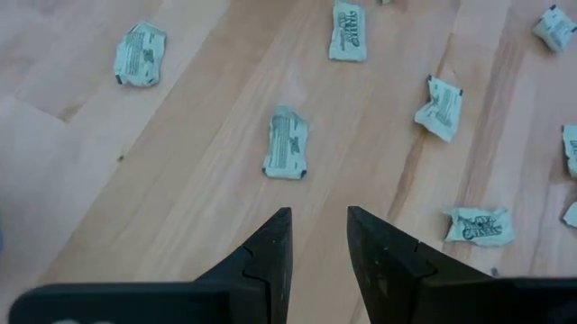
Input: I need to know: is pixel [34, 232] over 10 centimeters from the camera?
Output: yes
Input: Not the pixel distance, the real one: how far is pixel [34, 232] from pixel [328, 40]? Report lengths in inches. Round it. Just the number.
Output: 10
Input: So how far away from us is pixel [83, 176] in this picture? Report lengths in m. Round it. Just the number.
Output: 0.19
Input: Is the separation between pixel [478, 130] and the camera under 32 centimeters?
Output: yes
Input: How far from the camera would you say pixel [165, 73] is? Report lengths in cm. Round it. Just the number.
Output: 22
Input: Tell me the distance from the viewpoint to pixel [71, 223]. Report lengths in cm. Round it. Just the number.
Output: 18
